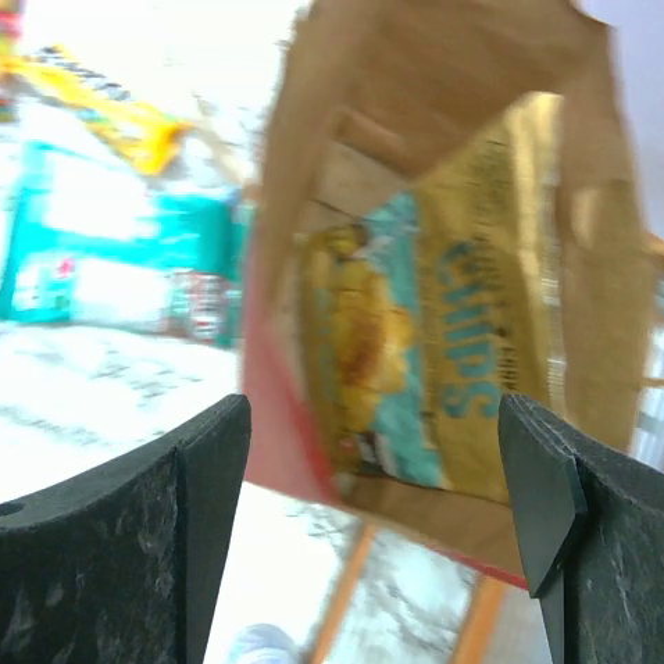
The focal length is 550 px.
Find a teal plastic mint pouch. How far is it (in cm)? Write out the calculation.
Position in the image: (114, 250)
Edge pixels: (113, 326), (143, 180)
Span in the image = √((143 − 113)² + (326 − 180)²) = 149 px
Actual span ≈ 11.2 cm
Depth = focal length × actual span ÷ span in the image = 550 × 11.2 ÷ 149 = 41.3 cm
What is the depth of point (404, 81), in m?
0.400
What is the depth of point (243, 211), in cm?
44.7
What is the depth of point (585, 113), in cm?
30.4
